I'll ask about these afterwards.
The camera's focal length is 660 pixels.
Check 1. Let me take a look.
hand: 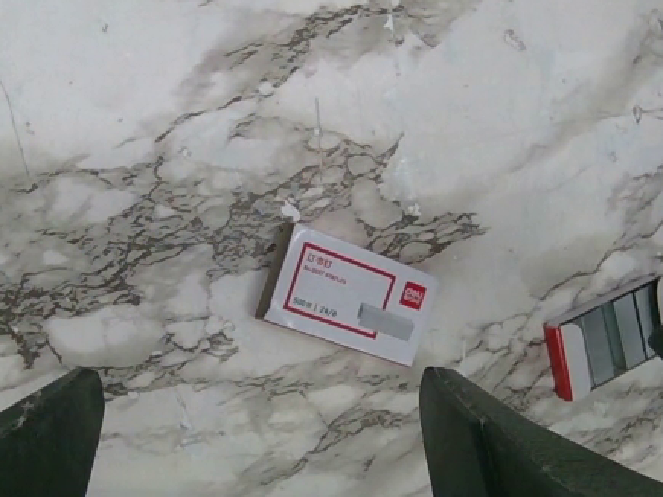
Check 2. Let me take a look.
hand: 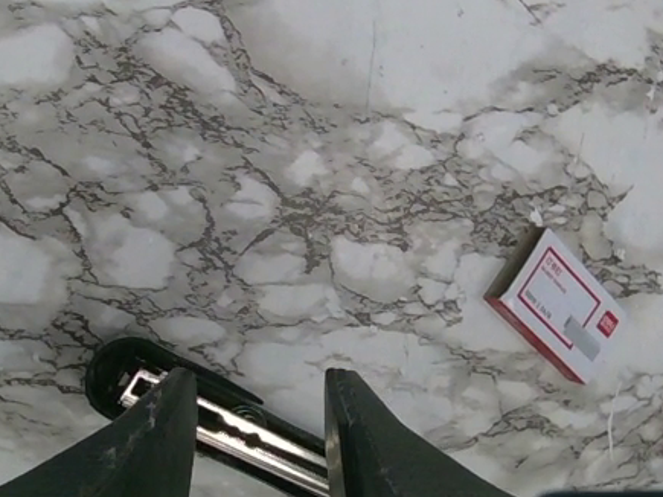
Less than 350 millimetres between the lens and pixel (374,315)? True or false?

true

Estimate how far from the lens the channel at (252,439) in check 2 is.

217 millimetres

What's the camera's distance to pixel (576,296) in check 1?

321 millimetres

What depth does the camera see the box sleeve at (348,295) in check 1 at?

259 millimetres

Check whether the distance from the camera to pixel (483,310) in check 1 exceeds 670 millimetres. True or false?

false

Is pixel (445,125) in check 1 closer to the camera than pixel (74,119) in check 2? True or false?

false

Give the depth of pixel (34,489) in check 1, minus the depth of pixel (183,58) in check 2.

-123 millimetres

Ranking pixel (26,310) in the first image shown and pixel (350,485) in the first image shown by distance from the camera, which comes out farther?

pixel (350,485) in the first image shown

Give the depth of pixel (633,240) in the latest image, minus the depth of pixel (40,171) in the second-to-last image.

103 millimetres

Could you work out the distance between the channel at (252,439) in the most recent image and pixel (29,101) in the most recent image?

130 millimetres

